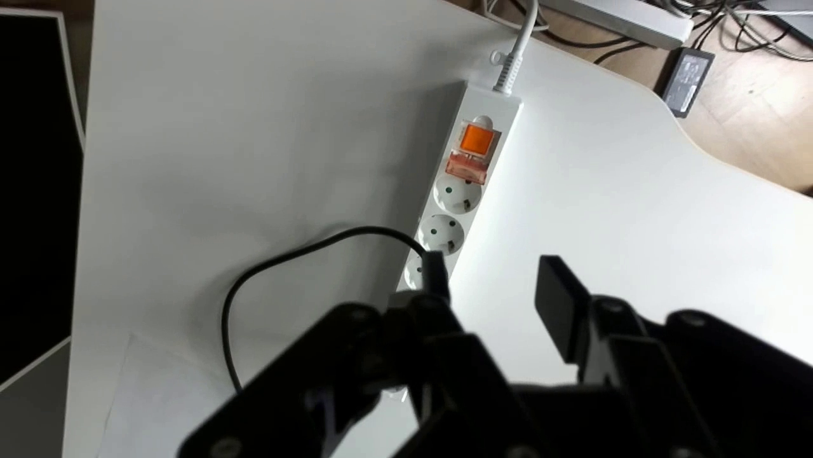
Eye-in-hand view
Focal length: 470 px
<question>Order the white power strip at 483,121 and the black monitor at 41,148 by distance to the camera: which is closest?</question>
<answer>white power strip</answer>
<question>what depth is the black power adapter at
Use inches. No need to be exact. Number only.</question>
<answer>40</answer>
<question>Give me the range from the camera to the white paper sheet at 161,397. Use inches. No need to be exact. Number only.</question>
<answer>24</answer>
